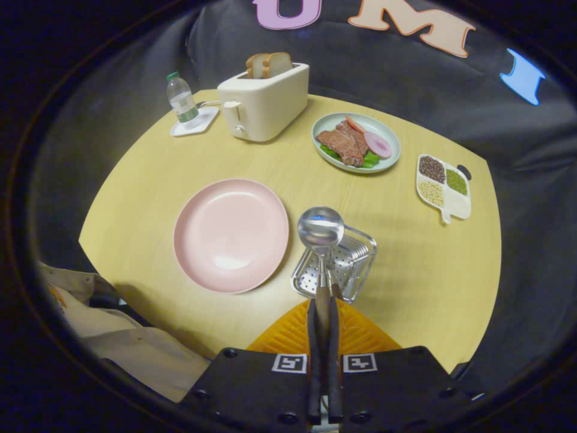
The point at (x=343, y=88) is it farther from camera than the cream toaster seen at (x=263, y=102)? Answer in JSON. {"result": true}
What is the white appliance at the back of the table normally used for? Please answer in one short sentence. It is normally used for toasting slices of bread.
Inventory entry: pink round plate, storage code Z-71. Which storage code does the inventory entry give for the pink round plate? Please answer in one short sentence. The storage code given for the pink round plate is Z-71.
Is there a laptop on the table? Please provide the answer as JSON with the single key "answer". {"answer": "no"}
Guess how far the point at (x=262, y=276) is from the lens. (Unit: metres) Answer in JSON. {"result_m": 0.289}
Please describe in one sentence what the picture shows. A gripper is positioned over a light yellow table that holds a toaster with bread, a bottle, an empty pink plate, a plate of food, a divided dish and metal utensils, with dark fabric behind it.
